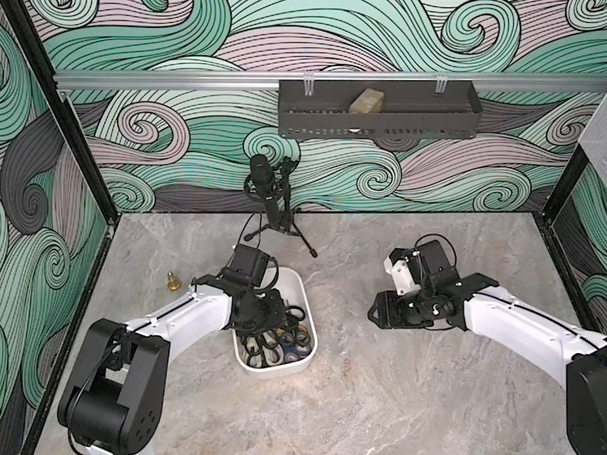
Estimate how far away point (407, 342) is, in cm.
99.2
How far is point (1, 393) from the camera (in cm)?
83.9
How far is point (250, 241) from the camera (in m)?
1.179
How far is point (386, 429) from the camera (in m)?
0.873
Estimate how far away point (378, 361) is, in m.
0.965
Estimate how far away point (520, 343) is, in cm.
56.9
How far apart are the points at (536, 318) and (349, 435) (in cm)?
44.7
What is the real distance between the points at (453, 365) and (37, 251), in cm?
88.9
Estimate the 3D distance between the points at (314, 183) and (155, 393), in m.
0.800
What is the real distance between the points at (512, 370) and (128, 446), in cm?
76.6
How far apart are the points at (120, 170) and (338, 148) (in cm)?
55.6
